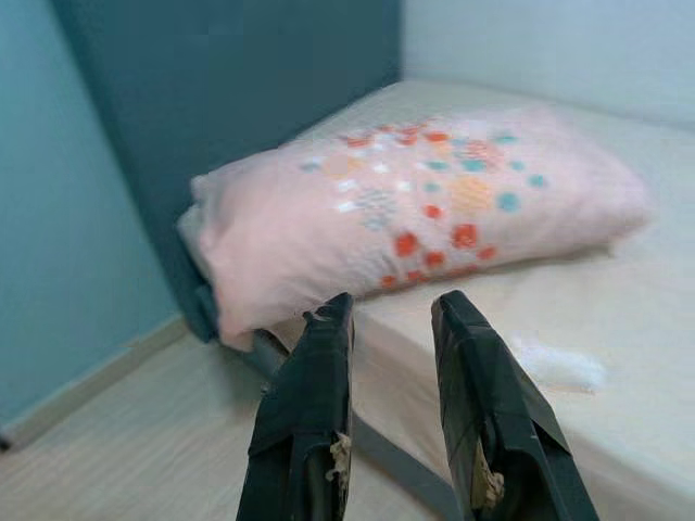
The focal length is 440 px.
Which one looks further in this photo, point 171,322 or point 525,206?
point 171,322

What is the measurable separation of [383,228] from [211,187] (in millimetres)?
351

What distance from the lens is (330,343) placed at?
0.264 ft

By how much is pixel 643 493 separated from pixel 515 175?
14.36 inches

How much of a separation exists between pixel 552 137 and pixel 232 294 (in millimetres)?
486

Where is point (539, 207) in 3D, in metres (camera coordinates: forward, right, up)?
(0.550, 0.238, 0.061)

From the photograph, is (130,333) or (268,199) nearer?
(268,199)

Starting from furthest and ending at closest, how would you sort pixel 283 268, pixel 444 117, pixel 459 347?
pixel 444 117 > pixel 283 268 > pixel 459 347

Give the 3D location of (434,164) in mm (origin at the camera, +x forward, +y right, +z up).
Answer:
(584, 114, 122)

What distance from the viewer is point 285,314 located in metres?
0.560

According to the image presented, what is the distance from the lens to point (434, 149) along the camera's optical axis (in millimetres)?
606

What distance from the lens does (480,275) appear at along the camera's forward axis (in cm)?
61.9

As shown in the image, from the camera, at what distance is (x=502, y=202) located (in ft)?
1.804

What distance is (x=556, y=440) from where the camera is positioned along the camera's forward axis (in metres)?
0.067

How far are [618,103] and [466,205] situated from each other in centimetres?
68.4

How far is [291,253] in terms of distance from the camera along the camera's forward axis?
0.532 m

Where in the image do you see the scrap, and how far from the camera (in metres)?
(559, 366), 0.496 metres

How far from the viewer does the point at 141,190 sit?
2.751 ft
